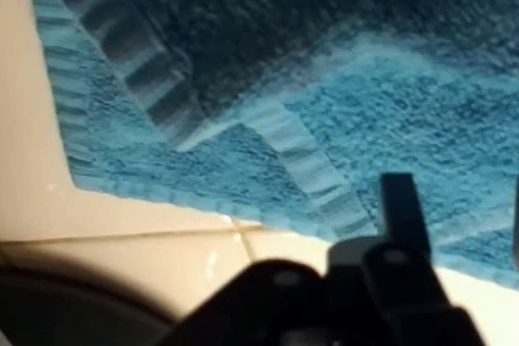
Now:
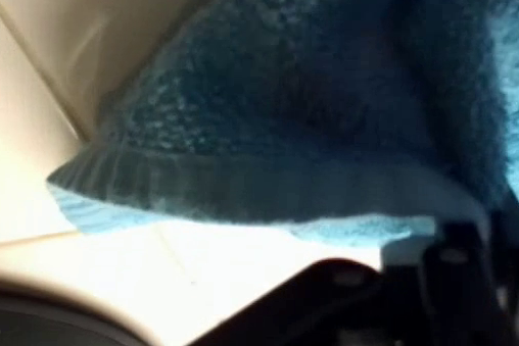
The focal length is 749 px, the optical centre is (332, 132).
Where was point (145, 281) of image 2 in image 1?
hidden
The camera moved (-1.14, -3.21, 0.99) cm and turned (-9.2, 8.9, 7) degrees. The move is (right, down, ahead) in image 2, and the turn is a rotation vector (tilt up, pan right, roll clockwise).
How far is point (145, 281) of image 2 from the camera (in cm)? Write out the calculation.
Same point in image 1: hidden, so can't triangulate
Estimated depth ≈ 29.0 cm
